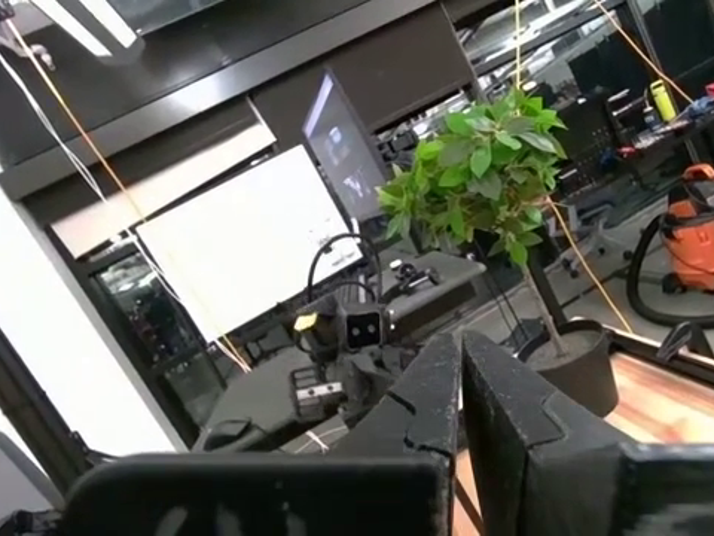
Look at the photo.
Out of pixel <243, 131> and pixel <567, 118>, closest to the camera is pixel <567, 118>.
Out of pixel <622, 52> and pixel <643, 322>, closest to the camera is pixel <643, 322>.
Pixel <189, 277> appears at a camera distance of 3.54 metres.
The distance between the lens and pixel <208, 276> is 3.54 metres.
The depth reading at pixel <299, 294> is 3.55 metres.
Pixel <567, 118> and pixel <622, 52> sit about 1.97 metres from each other.
